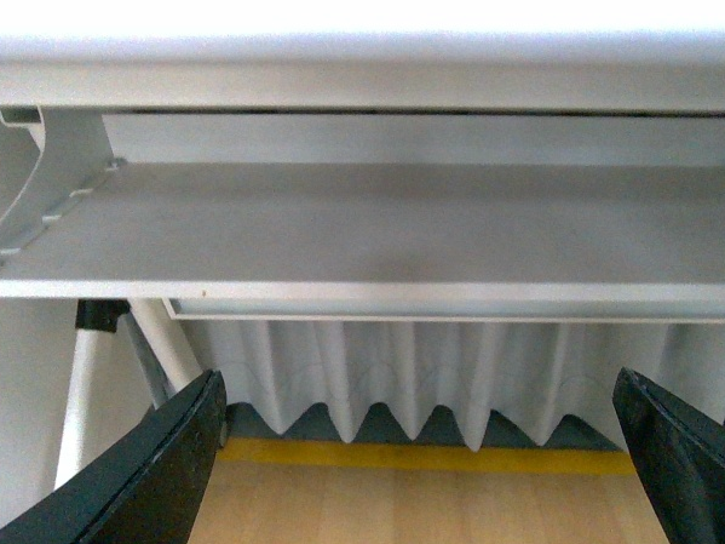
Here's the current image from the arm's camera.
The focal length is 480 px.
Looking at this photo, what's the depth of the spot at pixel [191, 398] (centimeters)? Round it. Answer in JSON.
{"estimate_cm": 9}
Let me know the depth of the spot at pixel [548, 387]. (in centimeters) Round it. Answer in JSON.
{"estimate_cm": 83}
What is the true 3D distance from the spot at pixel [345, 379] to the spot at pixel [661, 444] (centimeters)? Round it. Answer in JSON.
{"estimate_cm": 79}
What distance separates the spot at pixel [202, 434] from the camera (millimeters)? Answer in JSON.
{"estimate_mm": 88}
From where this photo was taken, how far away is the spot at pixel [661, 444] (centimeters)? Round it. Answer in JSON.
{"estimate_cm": 8}
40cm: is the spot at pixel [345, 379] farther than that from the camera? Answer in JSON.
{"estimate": true}
